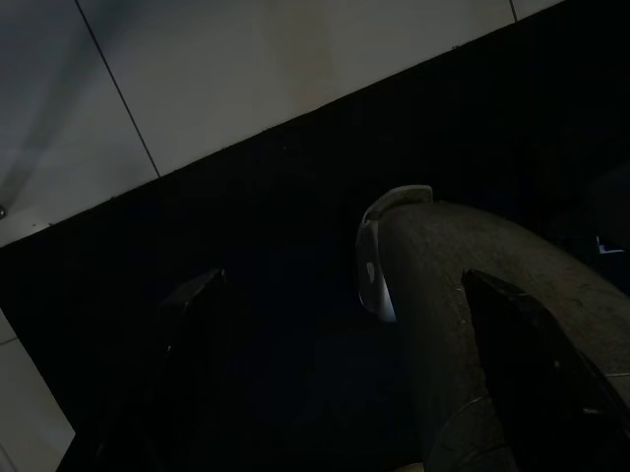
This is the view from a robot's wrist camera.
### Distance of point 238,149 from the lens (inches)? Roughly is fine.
20 in

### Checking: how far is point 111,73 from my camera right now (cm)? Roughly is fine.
50 cm

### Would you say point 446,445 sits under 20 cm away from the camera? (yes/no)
Yes

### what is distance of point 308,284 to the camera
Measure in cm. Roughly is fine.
52 cm

